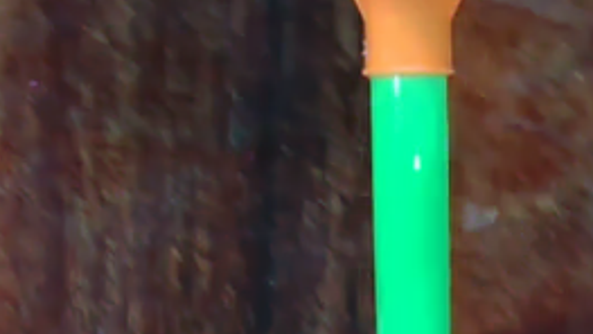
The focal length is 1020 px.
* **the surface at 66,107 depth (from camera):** 347 mm.
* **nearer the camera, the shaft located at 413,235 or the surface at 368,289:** The shaft located at 413,235.
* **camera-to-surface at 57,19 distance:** 341 mm.
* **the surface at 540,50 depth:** 315 mm.
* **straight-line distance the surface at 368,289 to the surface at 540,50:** 97 mm.
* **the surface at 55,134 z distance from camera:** 349 mm.
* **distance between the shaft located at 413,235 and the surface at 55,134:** 216 mm.
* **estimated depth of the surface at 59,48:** 343 mm.
